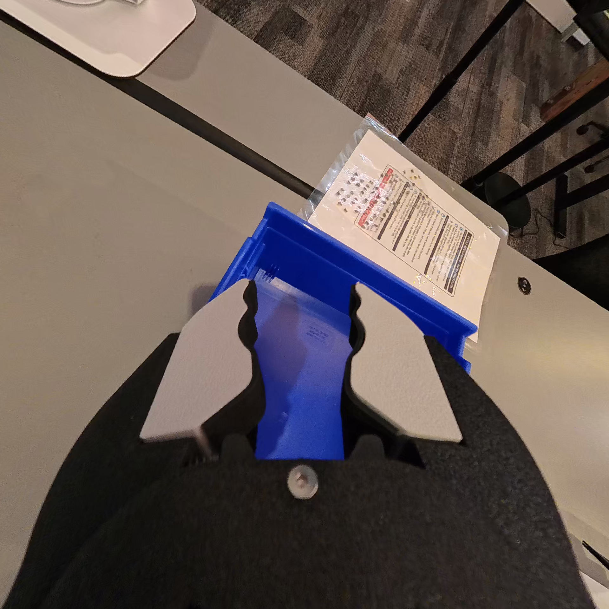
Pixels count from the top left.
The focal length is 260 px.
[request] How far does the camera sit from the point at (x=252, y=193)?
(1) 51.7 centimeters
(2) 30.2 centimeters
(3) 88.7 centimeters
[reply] 2
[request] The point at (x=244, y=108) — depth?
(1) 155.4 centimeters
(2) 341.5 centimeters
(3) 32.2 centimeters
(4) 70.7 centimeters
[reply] 3
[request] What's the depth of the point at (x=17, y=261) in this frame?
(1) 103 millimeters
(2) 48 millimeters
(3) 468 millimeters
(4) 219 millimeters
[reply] 4
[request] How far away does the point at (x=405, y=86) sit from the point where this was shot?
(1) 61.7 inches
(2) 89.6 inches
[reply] 1
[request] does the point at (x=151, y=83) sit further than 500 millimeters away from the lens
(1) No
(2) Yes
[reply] 1
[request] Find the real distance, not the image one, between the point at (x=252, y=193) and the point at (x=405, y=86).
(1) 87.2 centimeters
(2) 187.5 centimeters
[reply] 2
